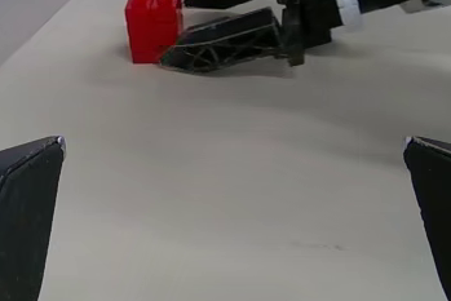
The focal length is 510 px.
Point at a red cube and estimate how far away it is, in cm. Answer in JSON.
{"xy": [151, 18], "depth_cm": 30.2}
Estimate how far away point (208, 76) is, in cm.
30.4
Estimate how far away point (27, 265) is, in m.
0.080
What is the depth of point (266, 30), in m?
0.279
